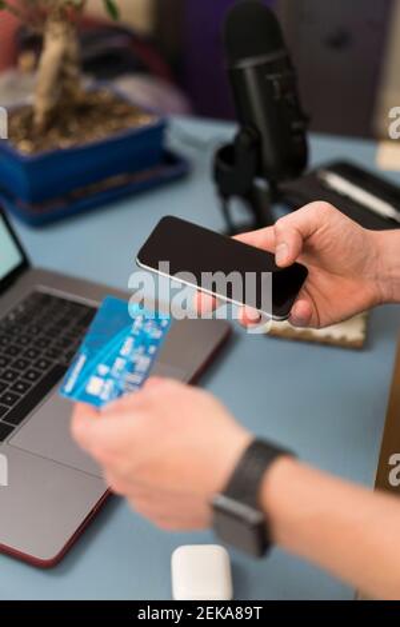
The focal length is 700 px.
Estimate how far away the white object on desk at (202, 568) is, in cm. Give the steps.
Edges: (170, 573), (231, 573)
True size ≈ 5.1 cm
Size in the image = 231 - 170 = 61 px
Distance = focal length × true size / size in the image = 700 × 5.1 / 61 = 58.5 cm
